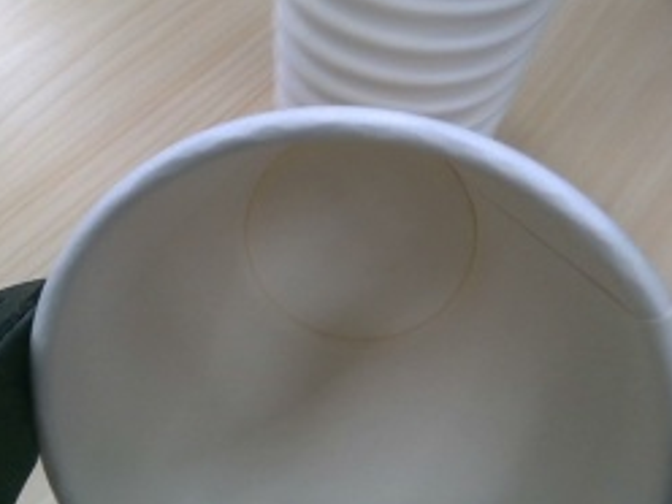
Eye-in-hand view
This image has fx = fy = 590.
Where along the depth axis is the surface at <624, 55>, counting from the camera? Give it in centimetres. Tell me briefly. Close to 28.3 cm.
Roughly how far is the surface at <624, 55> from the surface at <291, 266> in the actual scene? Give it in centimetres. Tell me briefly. The distance is about 22.8 cm.
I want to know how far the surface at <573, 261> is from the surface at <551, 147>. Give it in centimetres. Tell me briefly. Roughly 18.9 cm.
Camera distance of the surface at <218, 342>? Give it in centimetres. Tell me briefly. Approximately 10.7 cm.
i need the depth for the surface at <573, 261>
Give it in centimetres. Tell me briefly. It's roughly 7.7 cm from the lens.
